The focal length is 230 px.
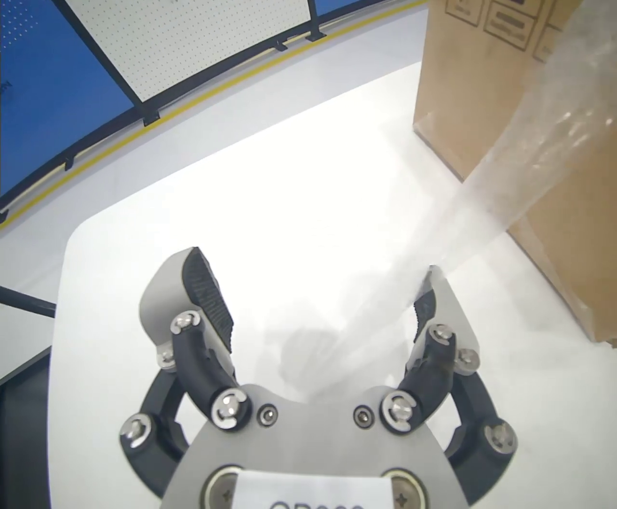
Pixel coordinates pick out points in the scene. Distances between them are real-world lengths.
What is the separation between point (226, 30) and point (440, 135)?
2.161 meters

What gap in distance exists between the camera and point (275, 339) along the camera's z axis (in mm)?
171

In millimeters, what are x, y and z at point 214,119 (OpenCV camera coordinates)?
(-676, -919, 1517)

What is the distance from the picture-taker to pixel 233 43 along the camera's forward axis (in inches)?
64.18

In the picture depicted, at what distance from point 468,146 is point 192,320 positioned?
0.716 ft

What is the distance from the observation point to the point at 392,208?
0.201 metres

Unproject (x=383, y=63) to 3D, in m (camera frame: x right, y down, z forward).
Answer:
(0.455, -1.279, 1.473)

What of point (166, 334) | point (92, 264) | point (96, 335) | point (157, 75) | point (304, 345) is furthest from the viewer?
point (157, 75)

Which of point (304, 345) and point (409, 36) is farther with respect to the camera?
point (409, 36)

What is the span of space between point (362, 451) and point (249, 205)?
224mm

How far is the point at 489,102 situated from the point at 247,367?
0.245m

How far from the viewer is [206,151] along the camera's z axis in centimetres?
137.6

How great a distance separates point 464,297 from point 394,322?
0.168ft

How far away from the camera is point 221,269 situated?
0.210m

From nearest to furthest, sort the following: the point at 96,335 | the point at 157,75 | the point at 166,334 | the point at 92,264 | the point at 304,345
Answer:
the point at 166,334 → the point at 304,345 → the point at 96,335 → the point at 92,264 → the point at 157,75

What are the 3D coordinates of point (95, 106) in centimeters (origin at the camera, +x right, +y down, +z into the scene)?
(-152.2, -103.0, 146.4)

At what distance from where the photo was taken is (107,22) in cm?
120.4

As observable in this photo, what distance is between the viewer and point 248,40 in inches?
65.19

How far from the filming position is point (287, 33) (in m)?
1.742

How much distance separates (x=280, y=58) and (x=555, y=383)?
2348 mm

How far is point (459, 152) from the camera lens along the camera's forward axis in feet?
0.616

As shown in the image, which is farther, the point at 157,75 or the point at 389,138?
the point at 157,75
